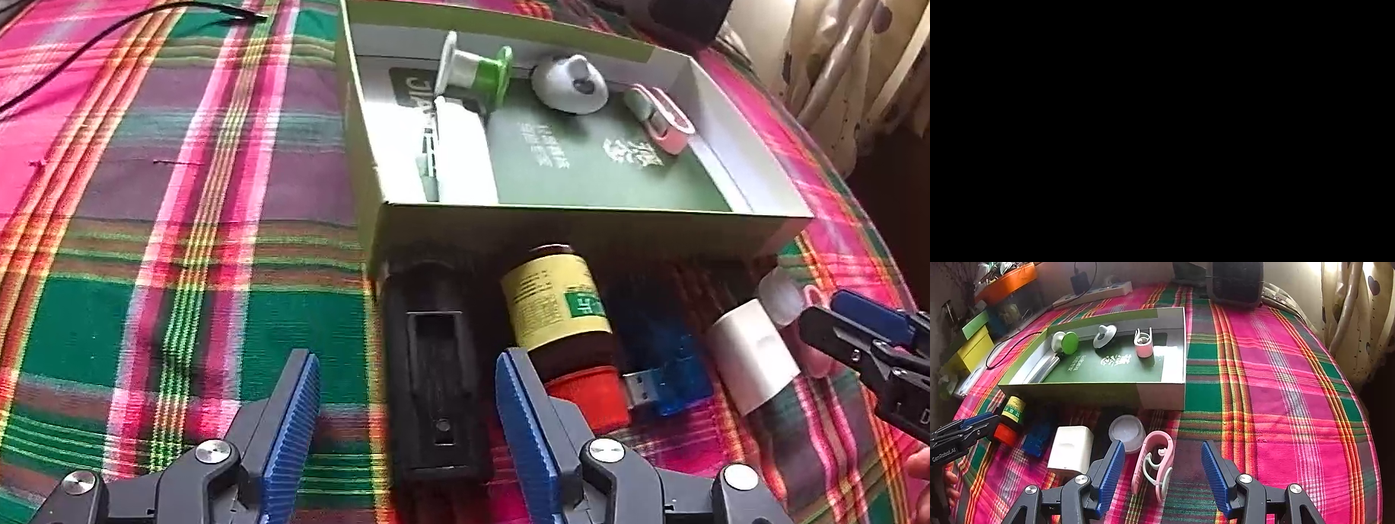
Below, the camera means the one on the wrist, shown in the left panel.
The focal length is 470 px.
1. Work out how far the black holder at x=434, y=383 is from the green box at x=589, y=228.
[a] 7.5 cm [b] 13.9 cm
a
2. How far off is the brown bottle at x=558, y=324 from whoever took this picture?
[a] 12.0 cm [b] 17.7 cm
a
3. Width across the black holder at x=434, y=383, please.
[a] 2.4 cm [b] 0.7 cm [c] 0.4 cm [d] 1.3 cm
a
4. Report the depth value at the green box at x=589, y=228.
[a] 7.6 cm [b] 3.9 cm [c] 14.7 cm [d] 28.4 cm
c
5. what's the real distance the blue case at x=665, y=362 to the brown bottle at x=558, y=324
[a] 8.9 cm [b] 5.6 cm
b
